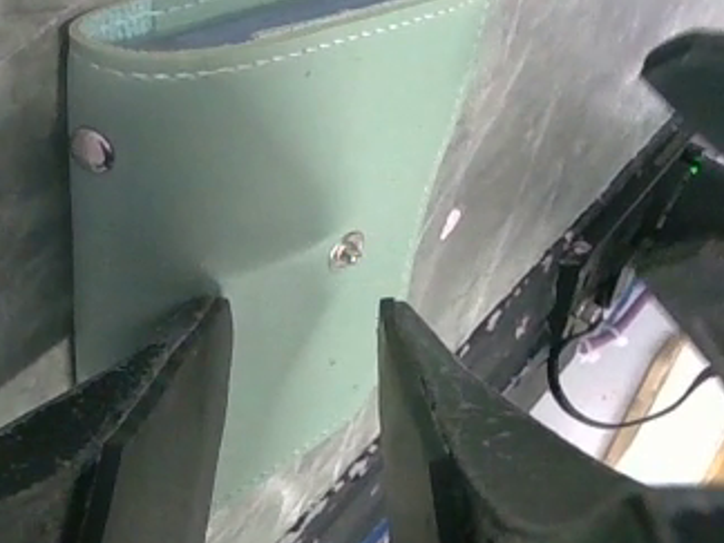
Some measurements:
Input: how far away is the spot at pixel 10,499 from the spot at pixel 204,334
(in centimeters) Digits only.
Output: 6.5
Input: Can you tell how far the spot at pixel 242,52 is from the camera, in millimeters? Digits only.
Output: 119
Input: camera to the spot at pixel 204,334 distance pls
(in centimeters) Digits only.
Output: 12.7
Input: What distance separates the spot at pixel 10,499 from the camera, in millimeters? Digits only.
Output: 63
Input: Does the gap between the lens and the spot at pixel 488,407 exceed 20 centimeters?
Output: nope
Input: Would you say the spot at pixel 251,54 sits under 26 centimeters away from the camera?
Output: yep
